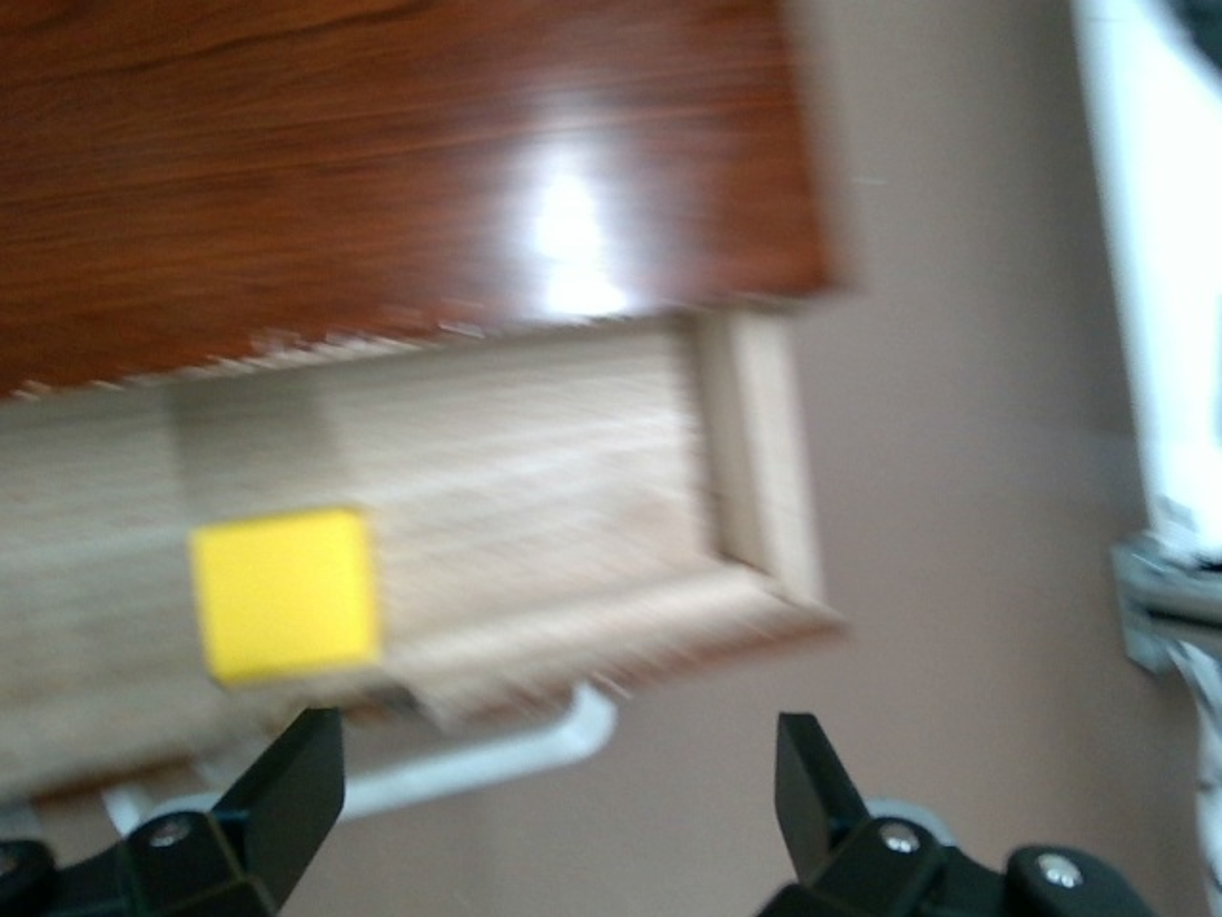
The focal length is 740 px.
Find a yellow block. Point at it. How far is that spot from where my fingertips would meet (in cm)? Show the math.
Where the fingertips would meet: at (567, 730), depth ≈ 16.4 cm
Yellow block: at (287, 593), depth ≈ 27.0 cm
Ahead = object depth - fingertip depth = 27.0 - 16.4 = 10.6 cm
Right of the fingertips ≈ -11.0 cm
Down from the fingertips ≈ -1.1 cm
Straight-line distance = √(ahead² + right² + down²) = √(10.6² + (-11.0)² + (-1.1)²) = 15.3 cm
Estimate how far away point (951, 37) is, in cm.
50.1
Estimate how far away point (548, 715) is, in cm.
31.0
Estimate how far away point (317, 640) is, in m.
0.271
